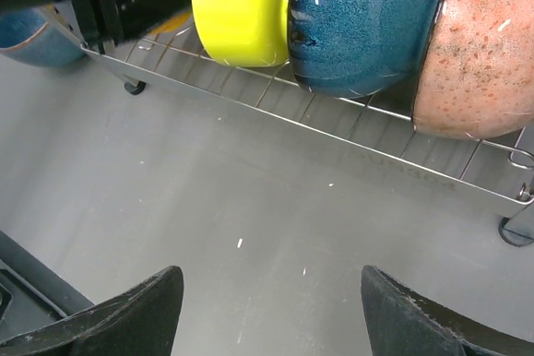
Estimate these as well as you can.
What is the lateral distance, with direction, from the gripper tips to the teal-blue bowl at <352, 48>?
4.0 cm to the right

How far are the tips of the gripper jaws from the rack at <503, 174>?
around 19.4 cm

Is the fingertip distance to the lime-yellow bowl at <242, 32> shorter than 10 cm?
no

can u tell if the speckled pink bowl at <498, 68> is left or right of gripper
right

How far ahead of your fingertips is the speckled pink bowl at <498, 68>, counting only the way the gripper faces?
around 5.1 cm

If we only count the gripper's forward direction, how far is the teal-blue bowl at <352, 48> from the fingertips?
around 9.9 cm

